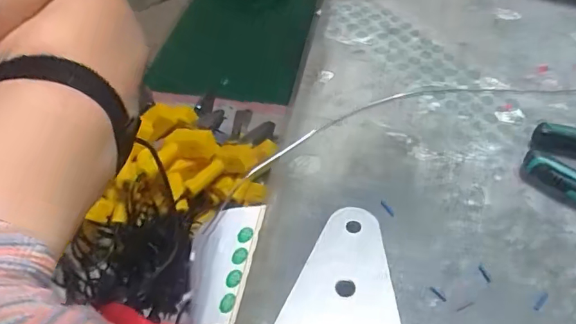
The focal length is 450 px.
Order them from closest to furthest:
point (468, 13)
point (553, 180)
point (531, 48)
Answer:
1. point (553, 180)
2. point (531, 48)
3. point (468, 13)

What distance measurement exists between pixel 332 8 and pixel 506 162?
210 mm

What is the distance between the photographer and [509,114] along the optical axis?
30.6 centimetres

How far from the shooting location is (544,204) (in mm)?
259

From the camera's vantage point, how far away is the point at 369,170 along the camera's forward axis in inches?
11.21

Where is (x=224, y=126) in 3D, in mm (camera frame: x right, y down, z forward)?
(-160, -94, 1193)

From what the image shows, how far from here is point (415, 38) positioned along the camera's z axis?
36.4cm

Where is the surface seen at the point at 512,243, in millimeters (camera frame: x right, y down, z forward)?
(129, 47, 246)

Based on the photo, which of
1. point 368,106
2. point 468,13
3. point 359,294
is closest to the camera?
point 359,294

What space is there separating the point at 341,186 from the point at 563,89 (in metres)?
0.195

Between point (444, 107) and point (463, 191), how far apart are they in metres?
0.074

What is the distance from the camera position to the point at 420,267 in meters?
0.240

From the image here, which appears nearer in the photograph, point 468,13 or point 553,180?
point 553,180

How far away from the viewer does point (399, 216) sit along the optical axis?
26.1 centimetres

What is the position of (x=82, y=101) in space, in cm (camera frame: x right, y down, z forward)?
(-9.7, -3.0, 22.8)

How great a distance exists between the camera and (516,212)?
260 mm

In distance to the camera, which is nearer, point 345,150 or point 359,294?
point 359,294

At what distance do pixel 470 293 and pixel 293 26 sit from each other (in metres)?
1.418

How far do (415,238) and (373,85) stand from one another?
0.427 ft

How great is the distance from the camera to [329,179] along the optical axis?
0.927 feet

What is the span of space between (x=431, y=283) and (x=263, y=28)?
1526 mm

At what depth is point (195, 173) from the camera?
104.8 cm

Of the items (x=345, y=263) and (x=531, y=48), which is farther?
(x=531, y=48)
